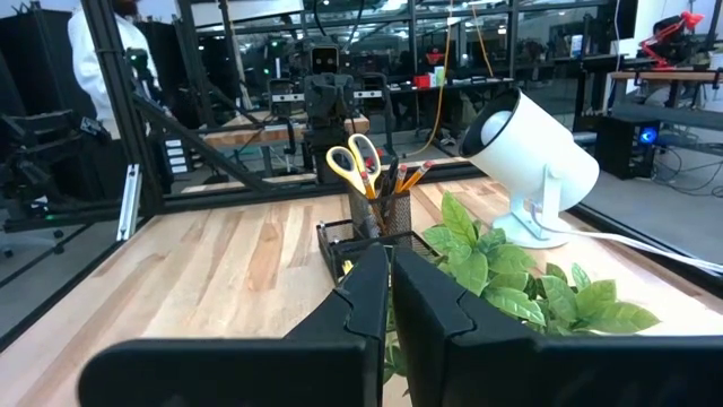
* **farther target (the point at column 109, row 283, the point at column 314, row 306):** The point at column 109, row 283.
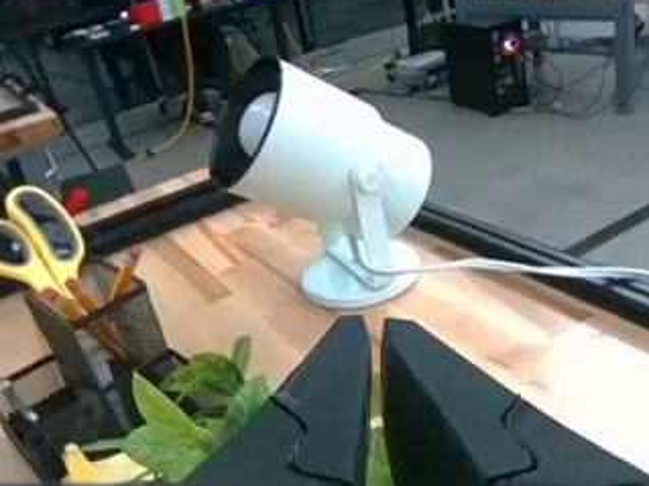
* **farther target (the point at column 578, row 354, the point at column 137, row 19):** The point at column 137, row 19.
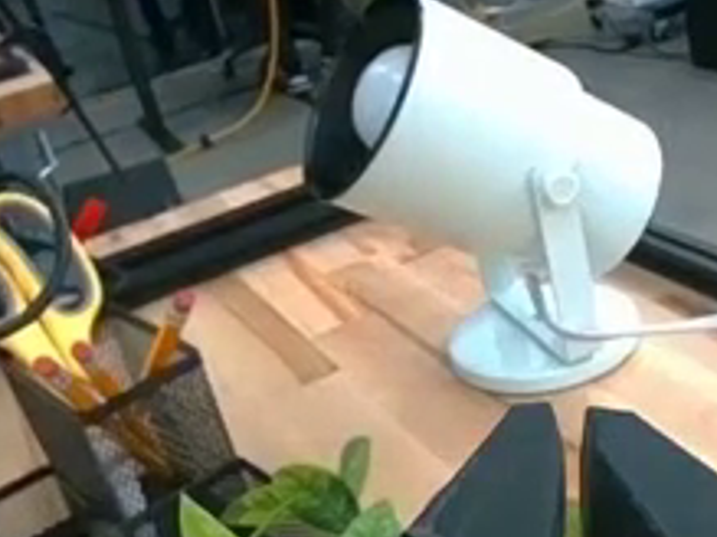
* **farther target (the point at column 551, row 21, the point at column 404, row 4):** The point at column 551, row 21.
